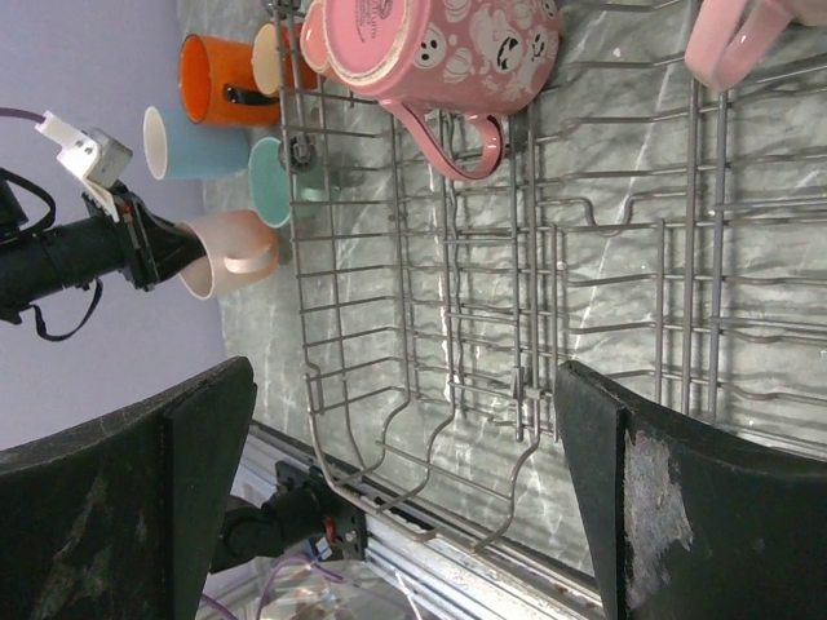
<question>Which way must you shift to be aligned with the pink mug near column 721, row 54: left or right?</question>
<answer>right</answer>
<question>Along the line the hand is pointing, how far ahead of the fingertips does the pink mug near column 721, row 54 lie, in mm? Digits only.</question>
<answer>116</answer>
